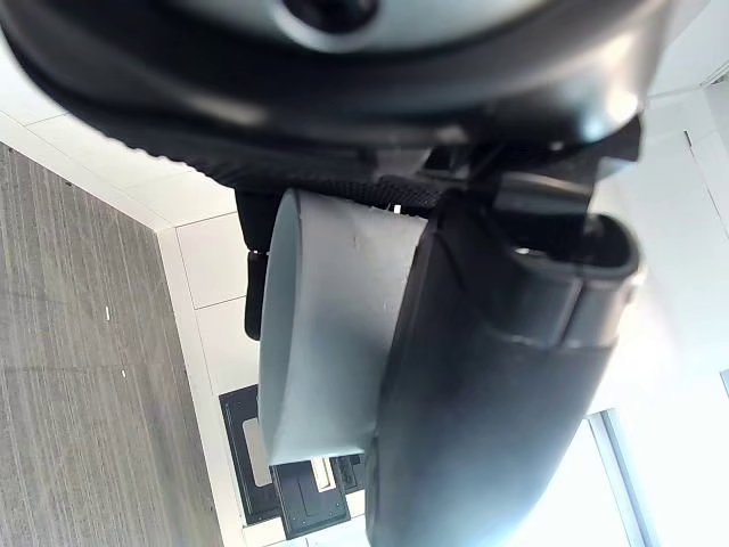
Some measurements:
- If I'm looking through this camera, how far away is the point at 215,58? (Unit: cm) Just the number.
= 4.4
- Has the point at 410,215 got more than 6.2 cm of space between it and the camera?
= yes
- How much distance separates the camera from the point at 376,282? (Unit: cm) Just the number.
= 9.0
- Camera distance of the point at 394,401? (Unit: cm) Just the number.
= 7.0
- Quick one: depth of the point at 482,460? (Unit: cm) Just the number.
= 6.3
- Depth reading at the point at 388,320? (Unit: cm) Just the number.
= 9.0
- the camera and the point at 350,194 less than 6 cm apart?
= no
